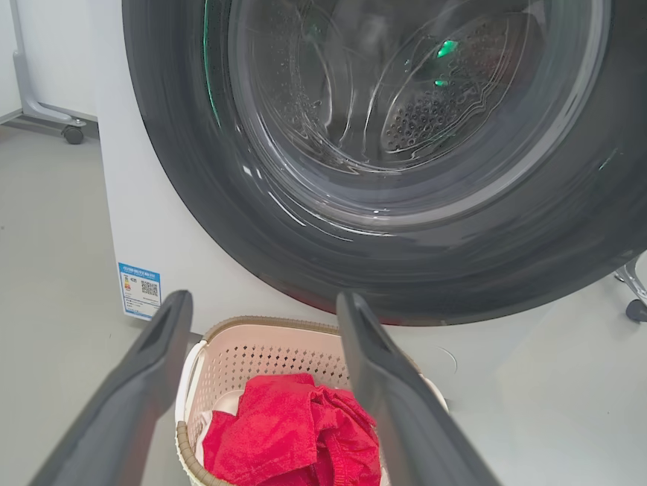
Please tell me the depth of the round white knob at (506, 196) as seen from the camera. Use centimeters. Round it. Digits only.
Not in frame.
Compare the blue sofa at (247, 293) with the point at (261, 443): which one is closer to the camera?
No blue sofa in view.
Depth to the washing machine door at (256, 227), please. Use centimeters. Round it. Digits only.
42
